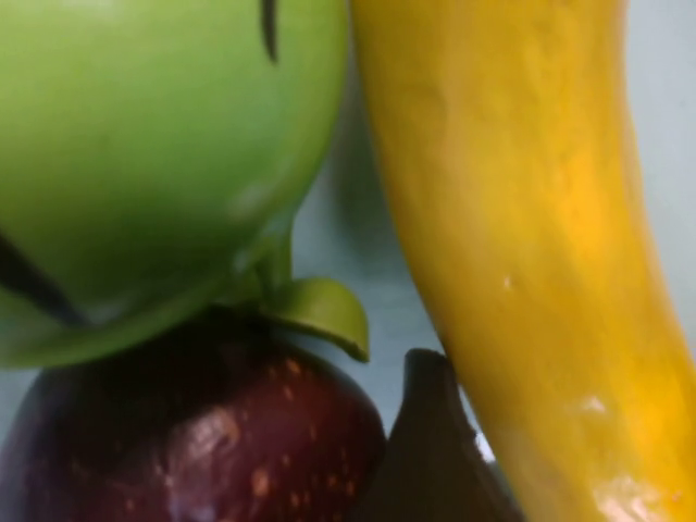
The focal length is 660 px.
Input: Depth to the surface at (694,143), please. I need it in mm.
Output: 127 mm
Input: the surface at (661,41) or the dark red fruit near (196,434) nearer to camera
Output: the dark red fruit near (196,434)
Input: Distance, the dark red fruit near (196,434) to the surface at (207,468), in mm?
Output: 5 mm
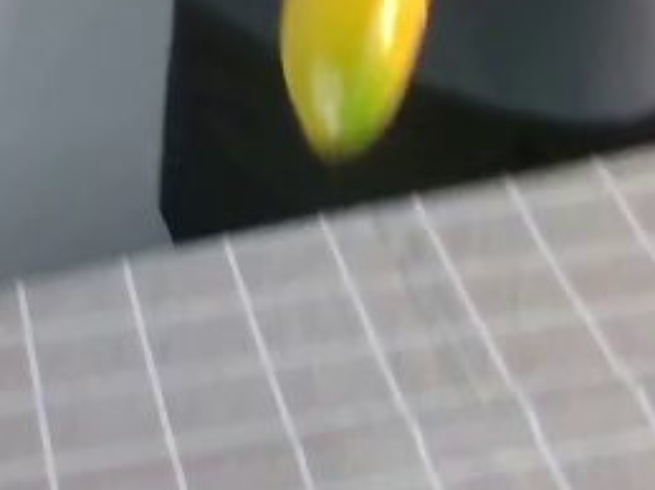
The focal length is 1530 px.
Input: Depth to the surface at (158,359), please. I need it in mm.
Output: 667 mm
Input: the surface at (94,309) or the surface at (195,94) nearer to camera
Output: the surface at (94,309)
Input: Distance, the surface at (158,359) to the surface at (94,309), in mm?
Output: 45 mm
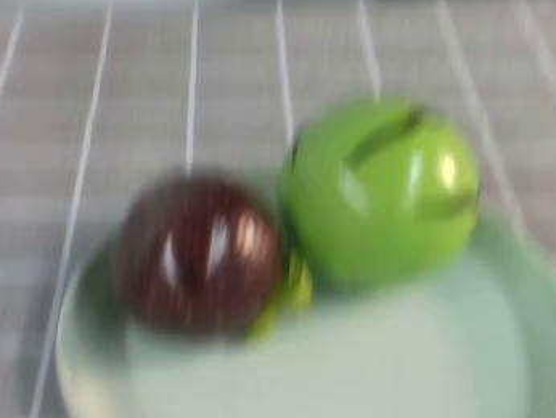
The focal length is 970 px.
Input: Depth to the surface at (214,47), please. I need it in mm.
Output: 546 mm
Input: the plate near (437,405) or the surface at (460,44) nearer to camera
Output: the plate near (437,405)
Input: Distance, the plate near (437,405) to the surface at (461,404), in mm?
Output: 9 mm
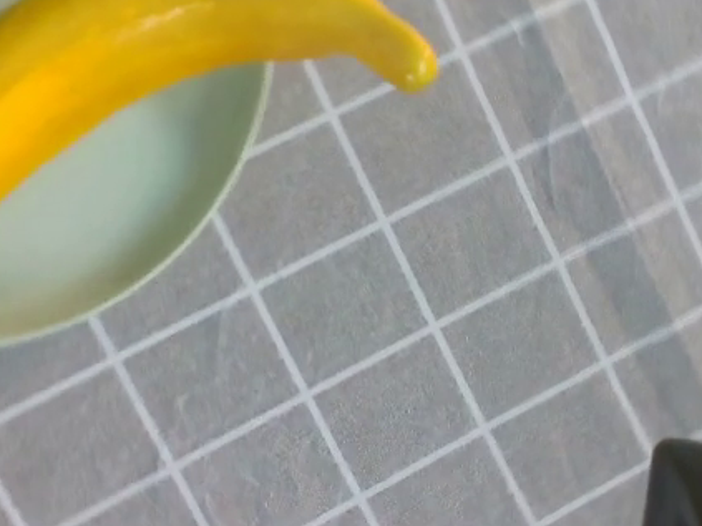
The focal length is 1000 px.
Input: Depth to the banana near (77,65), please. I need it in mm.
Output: 291 mm
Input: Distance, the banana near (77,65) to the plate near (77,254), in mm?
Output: 62 mm
